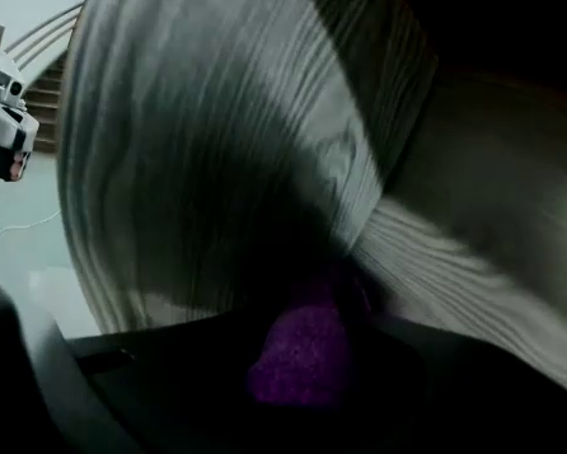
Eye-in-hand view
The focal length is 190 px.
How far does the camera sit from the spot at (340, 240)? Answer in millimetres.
approx. 115 millimeters

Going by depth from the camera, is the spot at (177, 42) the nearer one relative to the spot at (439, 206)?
yep

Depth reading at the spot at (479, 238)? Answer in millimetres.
approx. 61 millimeters

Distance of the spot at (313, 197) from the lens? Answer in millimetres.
approx. 89 millimeters

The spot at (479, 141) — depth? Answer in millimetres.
approx. 57 millimeters

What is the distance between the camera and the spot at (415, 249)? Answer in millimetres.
approx. 91 millimeters

